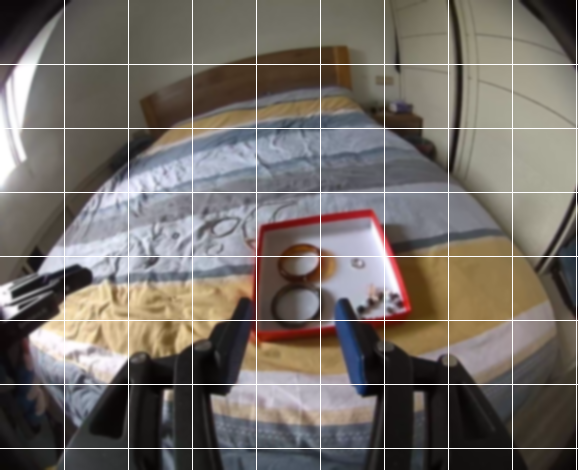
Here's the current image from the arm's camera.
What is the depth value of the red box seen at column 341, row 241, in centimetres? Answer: roughly 38.8 centimeters
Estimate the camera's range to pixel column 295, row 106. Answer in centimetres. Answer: roughly 125.4 centimeters
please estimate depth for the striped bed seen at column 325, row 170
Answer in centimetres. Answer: roughly 58.6 centimeters
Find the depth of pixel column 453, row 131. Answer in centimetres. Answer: roughly 102.5 centimeters
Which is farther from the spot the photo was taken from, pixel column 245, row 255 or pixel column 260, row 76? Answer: pixel column 260, row 76
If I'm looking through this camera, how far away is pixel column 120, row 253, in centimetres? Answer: roughly 47.1 centimeters
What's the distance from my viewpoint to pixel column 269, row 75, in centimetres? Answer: roughly 138.5 centimeters
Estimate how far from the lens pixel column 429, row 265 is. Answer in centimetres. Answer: roughly 31.2 centimeters
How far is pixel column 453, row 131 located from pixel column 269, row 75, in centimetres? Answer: roughly 142.2 centimeters
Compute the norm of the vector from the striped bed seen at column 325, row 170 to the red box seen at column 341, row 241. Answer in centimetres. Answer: roughly 28.1 centimeters
